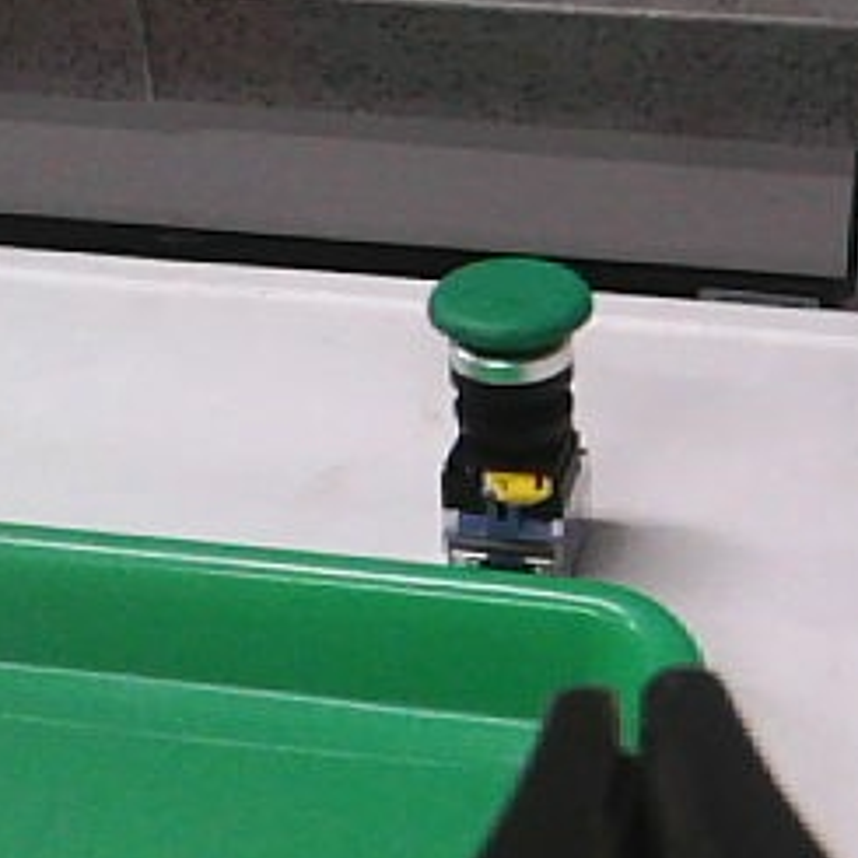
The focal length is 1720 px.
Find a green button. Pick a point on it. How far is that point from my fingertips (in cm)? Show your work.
Where the fingertips would meet: at (663, 814), depth ≈ 11.7 cm
Green button: at (509, 309), depth ≈ 39.2 cm
Ahead = object depth - fingertip depth = 39.2 - 11.7 = 27.5 cm
Right of the fingertips ≈ -2.8 cm
Down from the fingertips ≈ -3.9 cm
Total distance = √(ahead² + right² + down²) = √(27.5² + (-2.8)² + (-3.9)²) = 27.9 cm
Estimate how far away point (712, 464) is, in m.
0.476
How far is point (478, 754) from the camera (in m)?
0.373
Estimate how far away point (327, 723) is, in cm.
38.2
